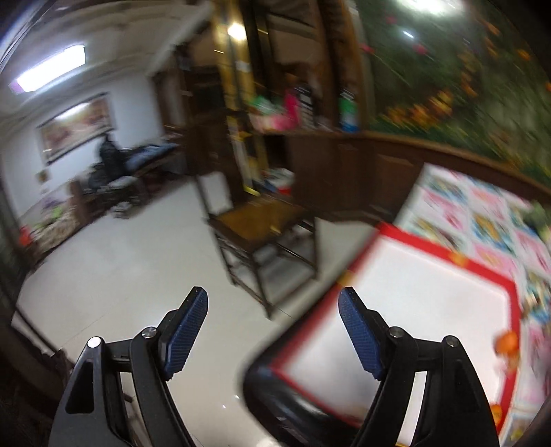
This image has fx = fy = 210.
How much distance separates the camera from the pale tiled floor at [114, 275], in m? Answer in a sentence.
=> Its depth is about 1.54 meters.
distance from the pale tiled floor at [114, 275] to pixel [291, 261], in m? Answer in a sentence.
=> That's roughly 1.62 meters.
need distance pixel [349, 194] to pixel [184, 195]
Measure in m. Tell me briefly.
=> Straight line: 2.30 meters.
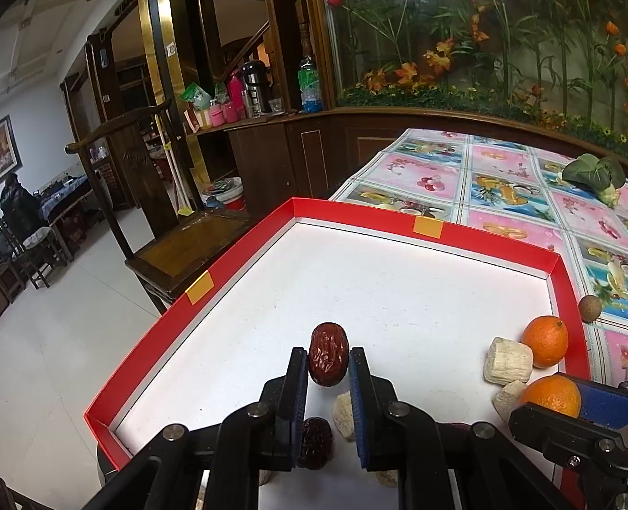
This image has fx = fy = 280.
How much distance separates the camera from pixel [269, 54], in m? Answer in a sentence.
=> Its depth is about 1.35 meters.
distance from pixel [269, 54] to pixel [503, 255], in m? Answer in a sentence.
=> That's roughly 1.72 meters.
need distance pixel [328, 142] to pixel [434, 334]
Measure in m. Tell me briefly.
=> Straight line: 1.41 meters.
